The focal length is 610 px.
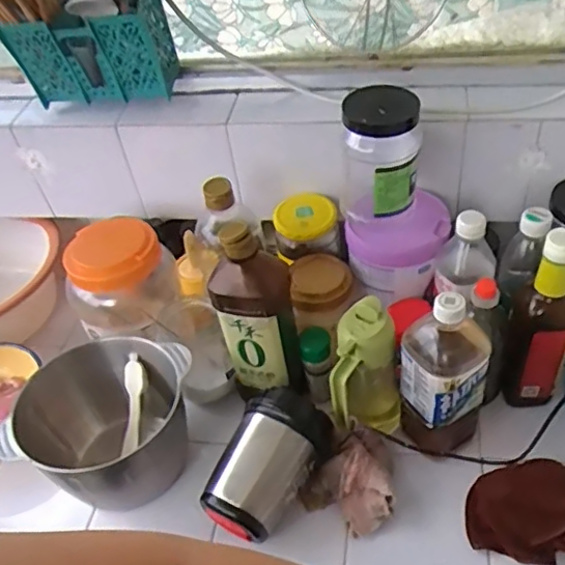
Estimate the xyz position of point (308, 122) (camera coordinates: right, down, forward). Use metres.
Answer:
(0.037, -0.219, 0.853)

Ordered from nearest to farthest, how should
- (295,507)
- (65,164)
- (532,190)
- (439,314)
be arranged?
(439,314), (295,507), (532,190), (65,164)

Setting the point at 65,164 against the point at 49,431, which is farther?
the point at 65,164

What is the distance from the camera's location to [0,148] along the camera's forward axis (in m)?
0.861

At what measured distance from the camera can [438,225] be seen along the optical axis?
739mm

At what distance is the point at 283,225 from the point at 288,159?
6.27 inches

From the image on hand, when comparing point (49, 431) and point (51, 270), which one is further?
point (51, 270)

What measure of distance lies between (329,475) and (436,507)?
4.91 inches

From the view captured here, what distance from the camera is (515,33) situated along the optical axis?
749 mm

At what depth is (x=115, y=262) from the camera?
0.749 m

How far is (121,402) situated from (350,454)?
1.056 ft

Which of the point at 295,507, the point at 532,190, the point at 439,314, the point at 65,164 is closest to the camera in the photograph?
the point at 439,314

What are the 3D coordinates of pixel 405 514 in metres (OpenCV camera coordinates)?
(0.138, 0.259, 0.652)

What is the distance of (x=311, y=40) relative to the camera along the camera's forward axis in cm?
78.5

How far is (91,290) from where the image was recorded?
2.522 ft

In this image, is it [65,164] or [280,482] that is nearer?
[280,482]

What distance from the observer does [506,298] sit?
0.710m

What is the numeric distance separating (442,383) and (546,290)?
0.513 feet

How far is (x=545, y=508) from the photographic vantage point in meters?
0.573

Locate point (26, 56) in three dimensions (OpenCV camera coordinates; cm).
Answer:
(-31.8, -28.0, 79.8)

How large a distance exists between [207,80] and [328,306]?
0.351m

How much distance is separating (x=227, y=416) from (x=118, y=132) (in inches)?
15.69

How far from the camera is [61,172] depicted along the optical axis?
89.9 cm
